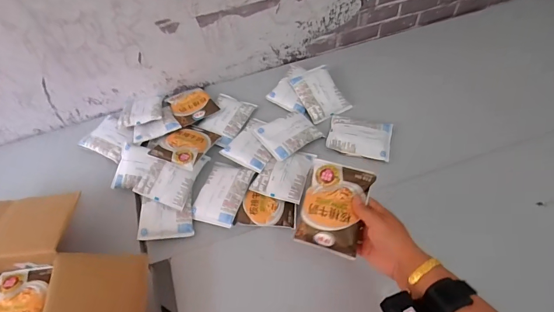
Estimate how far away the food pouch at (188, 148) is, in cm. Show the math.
Edge pixels: (148, 153), (220, 136)
Actual size ≈ 15.4 cm
Size in the image = √((220 - 148)² + (153 - 136)²) = 74 px
Focal length ≈ 350 px
Distance = focal length · actual size / size in the image = 350 · 15.4 / 74 = 72.8 cm
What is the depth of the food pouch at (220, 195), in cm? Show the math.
Edge pixels: (234, 166), (209, 224)
Actual size ≈ 12.3 cm
Size in the image = √((234 - 209)² + (224 - 166)²) = 63 px
Distance = focal length · actual size / size in the image = 350 · 12.3 / 63 = 68.3 cm
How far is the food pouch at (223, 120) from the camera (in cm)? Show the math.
Edge pixels: (248, 102), (216, 145)
Actual size ≈ 11.9 cm
Size in the image = √((248 - 216)² + (145 - 102)²) = 54 px
Distance = focal length · actual size / size in the image = 350 · 11.9 / 54 = 77.1 cm
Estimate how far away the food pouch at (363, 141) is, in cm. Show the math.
Edge pixels: (328, 133), (390, 143)
Actual size ≈ 13.4 cm
Size in the image = √((390 - 328)² + (143 - 133)²) = 63 px
Distance = focal length · actual size / size in the image = 350 · 13.4 / 63 = 74.4 cm
